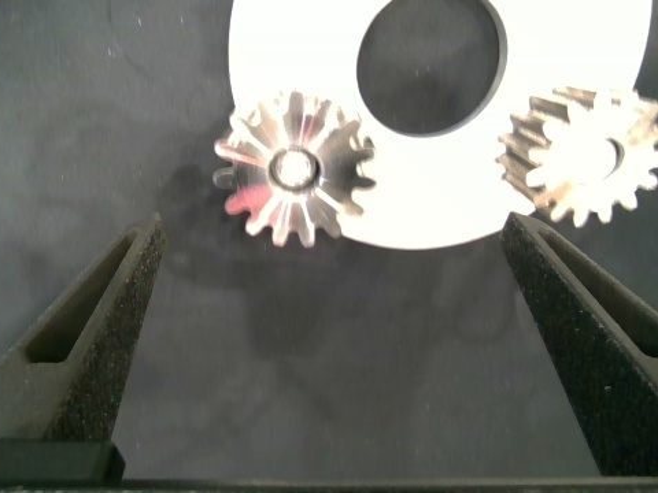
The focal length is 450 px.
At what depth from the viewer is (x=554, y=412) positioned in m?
0.24

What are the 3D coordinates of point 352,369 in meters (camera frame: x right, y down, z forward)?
(0.011, 0.061, 0.221)

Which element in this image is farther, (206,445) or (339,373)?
(206,445)

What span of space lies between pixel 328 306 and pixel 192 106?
0.10m

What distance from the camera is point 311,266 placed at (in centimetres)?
19.6

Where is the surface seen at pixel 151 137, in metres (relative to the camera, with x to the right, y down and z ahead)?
(-0.069, -0.043, 0.168)

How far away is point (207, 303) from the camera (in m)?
0.20

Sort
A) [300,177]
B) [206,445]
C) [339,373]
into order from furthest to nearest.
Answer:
[206,445]
[339,373]
[300,177]

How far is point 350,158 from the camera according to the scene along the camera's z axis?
0.13 metres

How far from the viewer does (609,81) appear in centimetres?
16.1

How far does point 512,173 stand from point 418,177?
3.2 cm

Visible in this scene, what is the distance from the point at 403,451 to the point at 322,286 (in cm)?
11.3

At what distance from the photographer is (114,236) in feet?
0.61

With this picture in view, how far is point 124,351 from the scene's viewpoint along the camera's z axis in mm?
94

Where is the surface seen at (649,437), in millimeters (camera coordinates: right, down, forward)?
(52, 31, 76)

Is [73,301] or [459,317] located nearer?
[73,301]

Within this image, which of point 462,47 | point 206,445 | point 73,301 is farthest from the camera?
point 206,445

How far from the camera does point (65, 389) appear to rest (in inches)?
2.68

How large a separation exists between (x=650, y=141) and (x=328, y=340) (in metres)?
0.14

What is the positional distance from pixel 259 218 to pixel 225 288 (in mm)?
73

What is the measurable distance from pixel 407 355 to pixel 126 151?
0.16 metres

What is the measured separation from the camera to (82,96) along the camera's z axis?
0.16 metres
